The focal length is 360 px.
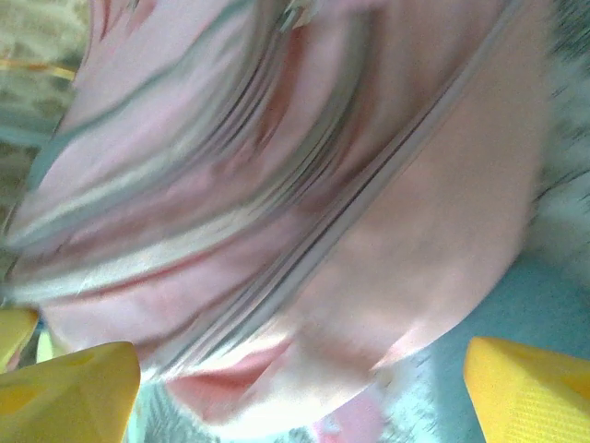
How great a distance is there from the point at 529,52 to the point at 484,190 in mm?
61

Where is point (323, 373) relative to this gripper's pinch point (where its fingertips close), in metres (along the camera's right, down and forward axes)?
(0.009, 0.024, 0.049)

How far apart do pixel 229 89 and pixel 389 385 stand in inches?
6.73

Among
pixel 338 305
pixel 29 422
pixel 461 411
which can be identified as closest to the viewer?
pixel 29 422

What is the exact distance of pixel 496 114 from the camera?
0.474 feet

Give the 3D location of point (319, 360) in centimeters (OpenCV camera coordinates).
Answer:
(0.9, 5.5, 14.2)

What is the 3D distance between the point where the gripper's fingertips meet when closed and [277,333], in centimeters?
5.0

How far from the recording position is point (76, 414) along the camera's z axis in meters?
0.07

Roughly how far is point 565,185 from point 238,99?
5.44 inches

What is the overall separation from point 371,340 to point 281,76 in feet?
0.36

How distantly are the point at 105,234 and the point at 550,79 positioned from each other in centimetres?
21.1

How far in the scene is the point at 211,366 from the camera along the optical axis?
0.508 feet

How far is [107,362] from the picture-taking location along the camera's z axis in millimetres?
80

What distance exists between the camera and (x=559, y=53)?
15.1cm

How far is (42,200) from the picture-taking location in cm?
20.3

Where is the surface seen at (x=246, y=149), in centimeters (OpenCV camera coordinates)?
(-2.0, -2.8, 14.4)

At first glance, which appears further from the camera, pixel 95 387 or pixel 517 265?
pixel 517 265

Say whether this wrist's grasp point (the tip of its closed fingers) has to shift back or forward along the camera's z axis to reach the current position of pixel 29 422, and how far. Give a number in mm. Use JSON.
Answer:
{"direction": "back", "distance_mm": 35}

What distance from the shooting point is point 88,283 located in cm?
17.2

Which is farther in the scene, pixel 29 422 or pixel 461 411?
pixel 461 411

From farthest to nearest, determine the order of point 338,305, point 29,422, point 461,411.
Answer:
point 461,411 > point 338,305 > point 29,422

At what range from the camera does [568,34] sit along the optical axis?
0.489 feet

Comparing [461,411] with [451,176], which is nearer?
[451,176]

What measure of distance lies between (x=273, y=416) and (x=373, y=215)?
90 millimetres

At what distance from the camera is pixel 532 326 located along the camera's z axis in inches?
5.99

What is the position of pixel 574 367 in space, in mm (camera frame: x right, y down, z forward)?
(57, 30, 73)

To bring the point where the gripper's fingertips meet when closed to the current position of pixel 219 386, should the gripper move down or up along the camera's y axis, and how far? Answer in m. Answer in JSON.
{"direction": "down", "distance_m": 0.037}
